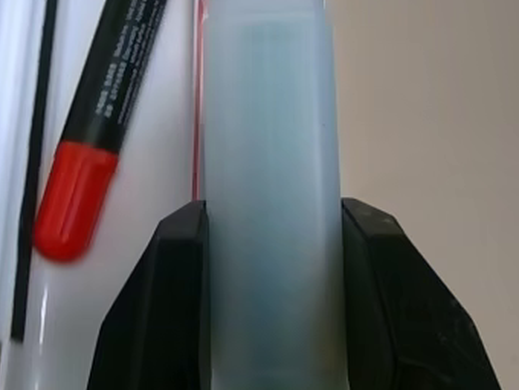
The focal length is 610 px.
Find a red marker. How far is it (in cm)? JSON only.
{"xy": [113, 92], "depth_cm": 17.4}
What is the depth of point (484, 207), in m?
0.176
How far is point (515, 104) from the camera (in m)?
0.185
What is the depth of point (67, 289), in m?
0.169
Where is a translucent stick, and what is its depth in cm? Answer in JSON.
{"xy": [266, 214], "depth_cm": 11.5}
